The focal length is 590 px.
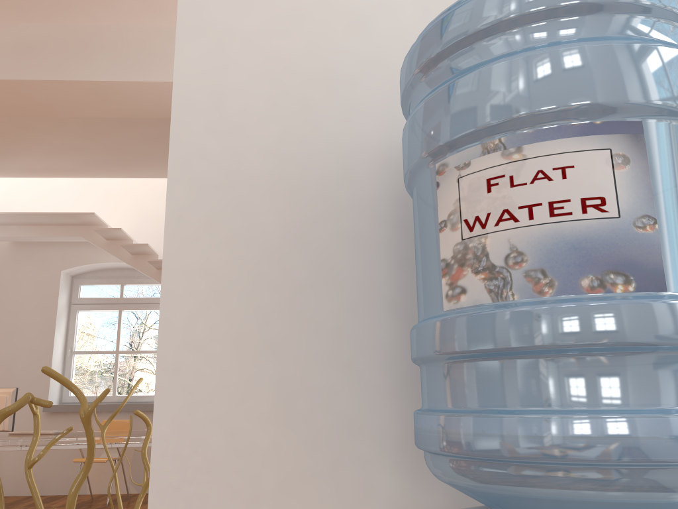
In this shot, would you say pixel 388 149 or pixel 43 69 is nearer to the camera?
pixel 388 149

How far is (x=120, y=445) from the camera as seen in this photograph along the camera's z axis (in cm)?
497

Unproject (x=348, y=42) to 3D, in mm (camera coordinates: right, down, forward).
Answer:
(17, -381, 1056)

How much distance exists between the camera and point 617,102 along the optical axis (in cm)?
56

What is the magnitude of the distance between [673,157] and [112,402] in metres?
7.70

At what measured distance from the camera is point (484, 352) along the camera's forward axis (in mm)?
559

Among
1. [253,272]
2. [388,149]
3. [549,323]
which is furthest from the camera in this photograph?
[388,149]

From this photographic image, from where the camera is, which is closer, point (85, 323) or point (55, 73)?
point (55, 73)

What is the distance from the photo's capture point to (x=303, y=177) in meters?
0.99

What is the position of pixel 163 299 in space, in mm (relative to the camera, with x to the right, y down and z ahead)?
(-279, 71, 932)

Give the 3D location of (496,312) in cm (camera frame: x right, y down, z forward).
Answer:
(15, 5, 56)

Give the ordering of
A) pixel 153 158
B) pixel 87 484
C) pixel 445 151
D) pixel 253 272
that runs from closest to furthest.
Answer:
pixel 445 151
pixel 253 272
pixel 153 158
pixel 87 484

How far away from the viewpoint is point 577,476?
50 centimetres

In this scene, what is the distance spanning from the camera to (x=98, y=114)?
13.5 feet

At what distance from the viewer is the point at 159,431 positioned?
0.88 m

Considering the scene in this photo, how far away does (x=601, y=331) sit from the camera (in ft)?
1.67

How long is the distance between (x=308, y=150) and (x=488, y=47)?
1.43 ft

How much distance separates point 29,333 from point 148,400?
1.65 meters

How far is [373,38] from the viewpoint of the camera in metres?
1.06

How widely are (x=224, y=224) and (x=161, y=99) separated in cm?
326

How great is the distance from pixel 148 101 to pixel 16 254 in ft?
14.8

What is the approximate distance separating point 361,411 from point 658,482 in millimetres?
481
